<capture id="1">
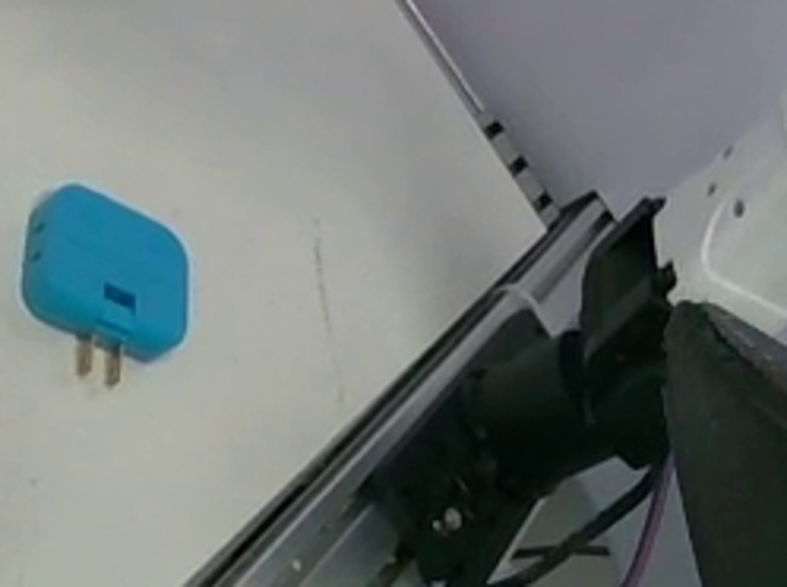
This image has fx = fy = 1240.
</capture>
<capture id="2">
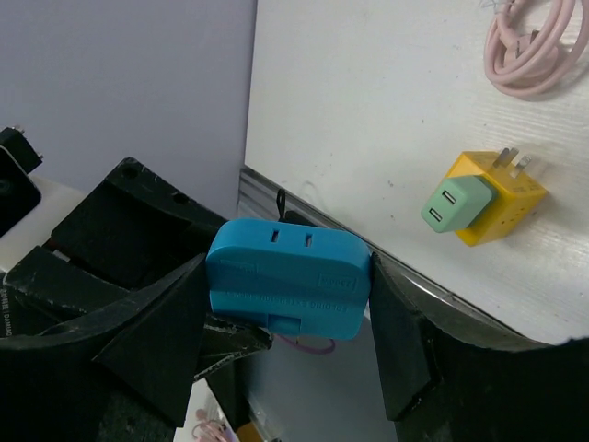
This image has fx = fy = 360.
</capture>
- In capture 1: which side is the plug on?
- Left
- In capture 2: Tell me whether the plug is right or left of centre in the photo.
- Right
